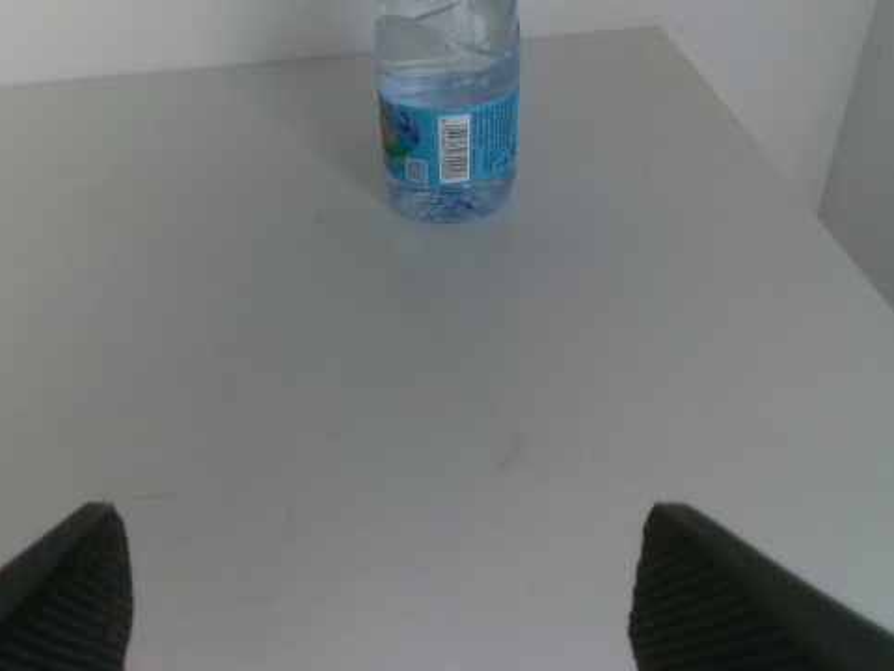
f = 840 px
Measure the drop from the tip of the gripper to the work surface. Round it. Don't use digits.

Thirteen centimetres.

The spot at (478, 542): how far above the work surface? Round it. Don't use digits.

Zero centimetres.

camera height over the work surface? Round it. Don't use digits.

Twenty-three centimetres.

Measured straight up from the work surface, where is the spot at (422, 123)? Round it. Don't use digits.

Six centimetres.

